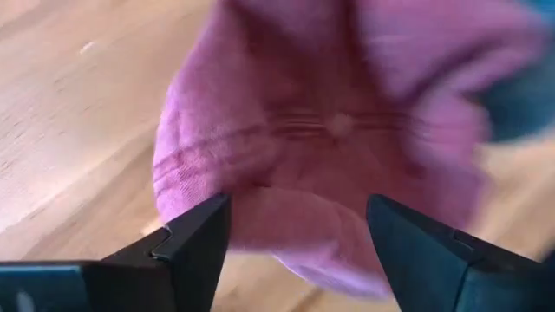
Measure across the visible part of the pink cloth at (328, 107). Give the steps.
Real span ~ 16.7 cm
Edges: (192, 51), (476, 168)
Span in the image = sqrt((476 - 192)**2 + (168 - 51)**2) = 307 px
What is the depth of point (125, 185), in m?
0.152
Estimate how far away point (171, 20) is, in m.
0.138
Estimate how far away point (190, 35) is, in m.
0.143
